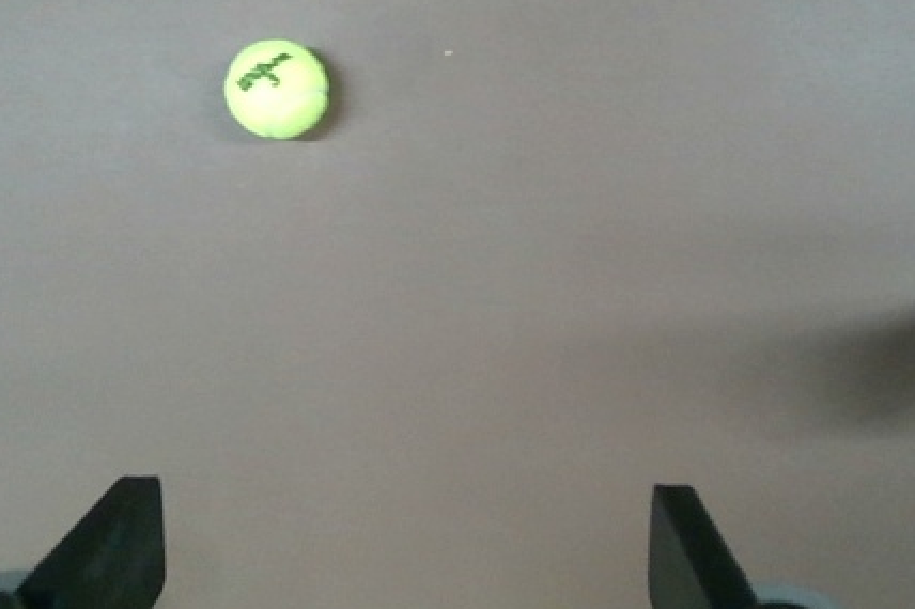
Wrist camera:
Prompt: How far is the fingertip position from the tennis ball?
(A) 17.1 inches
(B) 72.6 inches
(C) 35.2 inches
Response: A

